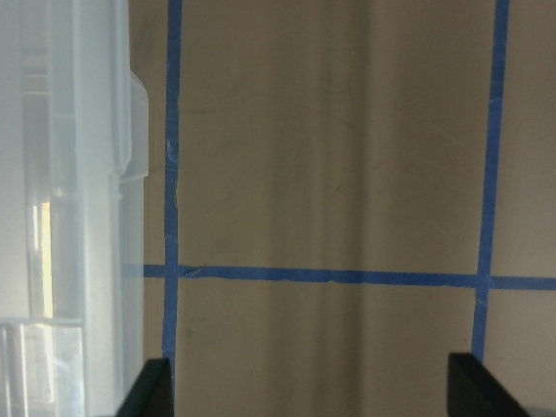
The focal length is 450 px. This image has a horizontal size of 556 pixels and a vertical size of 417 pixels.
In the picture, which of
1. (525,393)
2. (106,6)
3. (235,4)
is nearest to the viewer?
(106,6)

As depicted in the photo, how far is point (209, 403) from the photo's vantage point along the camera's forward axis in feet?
1.149

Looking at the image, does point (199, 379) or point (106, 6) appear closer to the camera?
point (106, 6)

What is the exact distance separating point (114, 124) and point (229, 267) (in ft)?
0.588

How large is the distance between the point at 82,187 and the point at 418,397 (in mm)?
298

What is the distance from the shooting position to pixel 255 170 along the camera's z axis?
0.332m

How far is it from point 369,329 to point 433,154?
0.139 m

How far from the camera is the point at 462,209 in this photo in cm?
33.8

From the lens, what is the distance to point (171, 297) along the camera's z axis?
1.118ft

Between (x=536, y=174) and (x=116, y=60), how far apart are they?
30.1 centimetres

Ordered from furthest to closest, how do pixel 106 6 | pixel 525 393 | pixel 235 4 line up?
pixel 525 393
pixel 235 4
pixel 106 6

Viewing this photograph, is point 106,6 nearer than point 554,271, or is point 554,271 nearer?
point 106,6

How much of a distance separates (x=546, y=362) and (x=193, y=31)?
36.2 cm

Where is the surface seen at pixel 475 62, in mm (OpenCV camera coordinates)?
(142, -105, 326)

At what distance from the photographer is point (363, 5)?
1.050 ft

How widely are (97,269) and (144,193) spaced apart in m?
0.155

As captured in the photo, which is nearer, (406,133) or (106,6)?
(106,6)

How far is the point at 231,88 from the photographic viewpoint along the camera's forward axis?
1.065 ft

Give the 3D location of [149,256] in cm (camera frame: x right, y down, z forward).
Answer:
(-9.5, 3.6, 33.7)

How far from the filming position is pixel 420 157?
333 mm

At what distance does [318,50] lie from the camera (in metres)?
0.323

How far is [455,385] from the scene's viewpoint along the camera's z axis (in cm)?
14.0

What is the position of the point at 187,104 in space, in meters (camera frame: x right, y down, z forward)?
(-0.065, -0.075, 0.325)
